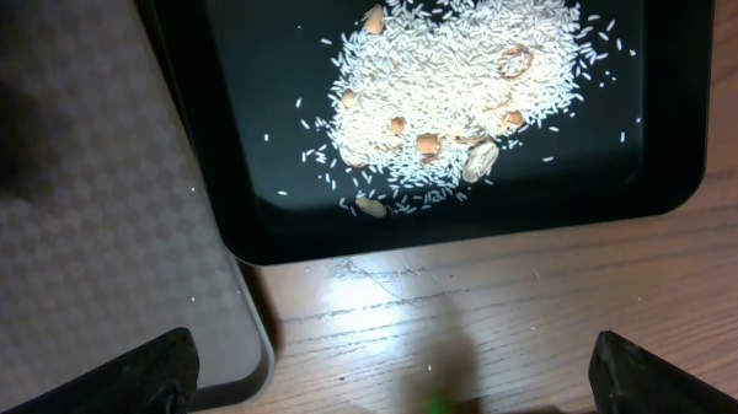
The off-center distance of the rice at (454,100) from the gripper centerline is 38 mm right.
Depth-wise, along the approach, the black tray at (664,184) lies in front of the fingers by 146 mm.
The black tray at (664,184) is positioned to the gripper's right.
